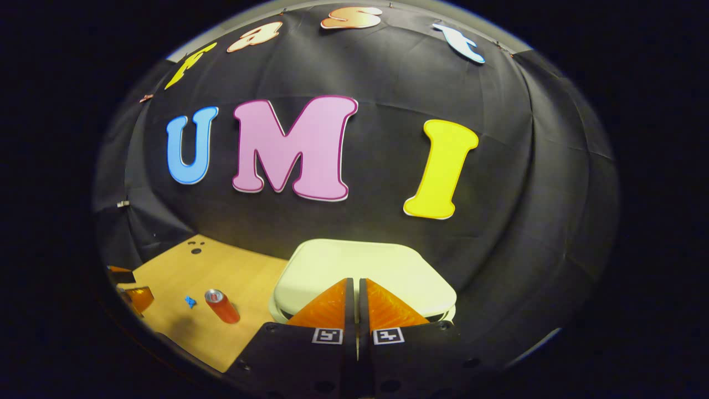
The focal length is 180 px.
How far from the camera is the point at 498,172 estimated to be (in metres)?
0.41

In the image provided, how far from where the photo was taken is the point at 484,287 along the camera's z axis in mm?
505

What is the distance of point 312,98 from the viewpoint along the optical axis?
0.36m

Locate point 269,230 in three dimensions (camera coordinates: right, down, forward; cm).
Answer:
(-28.8, 9.6, 54.9)

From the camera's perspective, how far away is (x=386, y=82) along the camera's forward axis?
1.107 feet

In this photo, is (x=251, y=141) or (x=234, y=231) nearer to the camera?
(x=251, y=141)

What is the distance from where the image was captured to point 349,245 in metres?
0.31

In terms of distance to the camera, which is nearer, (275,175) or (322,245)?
(322,245)

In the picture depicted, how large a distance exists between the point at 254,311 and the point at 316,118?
0.62m

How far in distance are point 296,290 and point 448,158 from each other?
458 mm

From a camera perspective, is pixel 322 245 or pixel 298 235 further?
pixel 298 235

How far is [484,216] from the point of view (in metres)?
0.47

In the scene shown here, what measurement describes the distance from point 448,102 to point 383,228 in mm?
445

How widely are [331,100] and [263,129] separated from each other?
19.6 cm

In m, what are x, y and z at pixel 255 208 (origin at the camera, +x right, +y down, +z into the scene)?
(-0.313, 0.010, 0.500)

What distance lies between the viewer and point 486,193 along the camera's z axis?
0.44m

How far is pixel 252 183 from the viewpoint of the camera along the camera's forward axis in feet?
1.50
